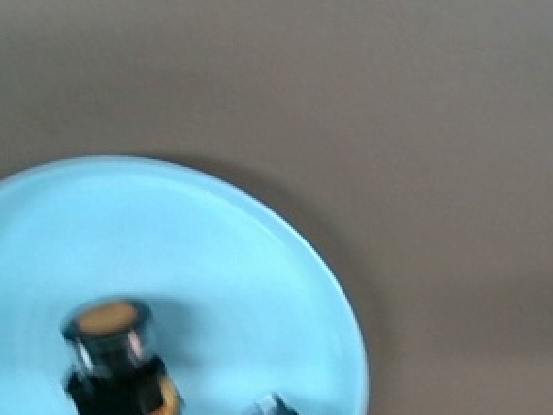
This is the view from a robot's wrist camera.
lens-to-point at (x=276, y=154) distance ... 11.5 in
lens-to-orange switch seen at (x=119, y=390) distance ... 11.3 in
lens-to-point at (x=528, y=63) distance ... 10.9 in
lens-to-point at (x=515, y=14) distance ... 10.7 in
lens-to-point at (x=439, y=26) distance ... 10.8 in
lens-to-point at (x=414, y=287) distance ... 12.0 in
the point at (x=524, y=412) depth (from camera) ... 12.5 in
